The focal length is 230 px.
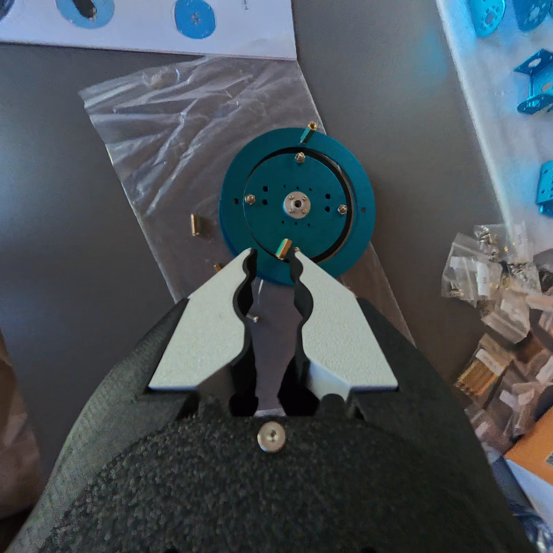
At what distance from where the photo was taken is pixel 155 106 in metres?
0.18

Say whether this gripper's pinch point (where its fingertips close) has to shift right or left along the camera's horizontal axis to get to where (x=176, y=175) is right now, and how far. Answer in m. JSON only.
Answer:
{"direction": "left", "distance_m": 0.079}

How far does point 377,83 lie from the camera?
0.714 feet

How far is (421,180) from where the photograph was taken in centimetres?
22.1

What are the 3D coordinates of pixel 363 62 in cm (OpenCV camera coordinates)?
(8.2, -20.0, 21.6)

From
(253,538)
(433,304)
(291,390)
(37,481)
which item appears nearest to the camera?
(253,538)

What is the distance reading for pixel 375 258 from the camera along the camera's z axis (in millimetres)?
211

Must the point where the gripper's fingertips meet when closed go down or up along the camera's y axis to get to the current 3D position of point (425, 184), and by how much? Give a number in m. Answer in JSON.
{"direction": "up", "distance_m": 0.073}

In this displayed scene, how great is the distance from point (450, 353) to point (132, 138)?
1.091ft

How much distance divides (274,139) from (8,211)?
198mm

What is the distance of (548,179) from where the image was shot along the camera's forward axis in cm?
22.9

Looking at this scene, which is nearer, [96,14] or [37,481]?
[96,14]

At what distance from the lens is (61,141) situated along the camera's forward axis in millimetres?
173

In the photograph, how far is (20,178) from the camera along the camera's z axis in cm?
16.8

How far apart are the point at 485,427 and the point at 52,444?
1.174 feet

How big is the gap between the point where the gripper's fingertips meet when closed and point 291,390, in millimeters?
118

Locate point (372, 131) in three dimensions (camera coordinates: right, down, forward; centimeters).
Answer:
(8.9, -13.4, 21.5)

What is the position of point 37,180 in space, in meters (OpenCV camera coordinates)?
(-0.175, -0.070, 0.169)

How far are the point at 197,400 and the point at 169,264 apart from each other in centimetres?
14.2

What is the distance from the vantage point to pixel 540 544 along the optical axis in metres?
0.19

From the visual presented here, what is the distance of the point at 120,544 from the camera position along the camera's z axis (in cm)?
3.7

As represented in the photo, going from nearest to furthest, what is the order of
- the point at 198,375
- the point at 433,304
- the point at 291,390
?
the point at 198,375
the point at 291,390
the point at 433,304

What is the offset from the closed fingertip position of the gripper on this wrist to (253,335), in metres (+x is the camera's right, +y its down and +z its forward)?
(-0.018, 0.064, 0.038)

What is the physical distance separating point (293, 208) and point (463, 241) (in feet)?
0.57

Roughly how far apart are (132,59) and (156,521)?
27.4 centimetres

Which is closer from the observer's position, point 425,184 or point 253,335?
point 253,335

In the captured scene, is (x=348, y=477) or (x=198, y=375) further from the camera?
(x=198, y=375)
